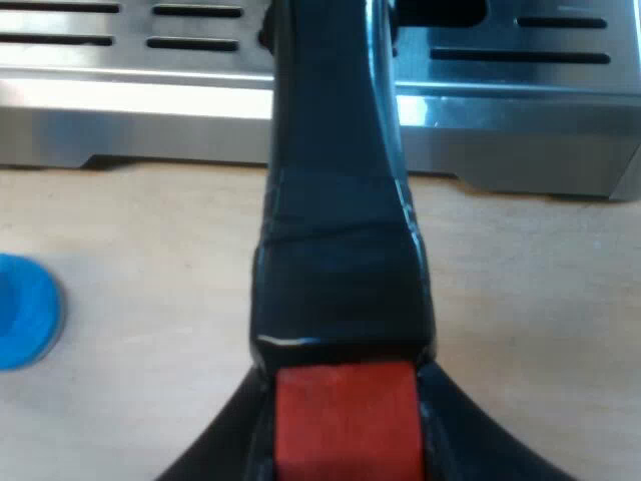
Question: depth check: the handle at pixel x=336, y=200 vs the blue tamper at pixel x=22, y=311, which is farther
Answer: I'd go with the blue tamper.

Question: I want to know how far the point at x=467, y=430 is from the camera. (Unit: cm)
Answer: I'd estimate 7.8 cm.

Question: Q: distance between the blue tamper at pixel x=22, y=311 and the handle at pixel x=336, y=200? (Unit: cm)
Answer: Looks like 20.3 cm.

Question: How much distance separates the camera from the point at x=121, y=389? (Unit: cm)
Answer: Maybe 25.6 cm.

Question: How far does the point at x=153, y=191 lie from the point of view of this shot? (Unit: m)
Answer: About 0.285 m from the camera.

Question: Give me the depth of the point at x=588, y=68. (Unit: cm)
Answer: I'd say 23.1 cm.

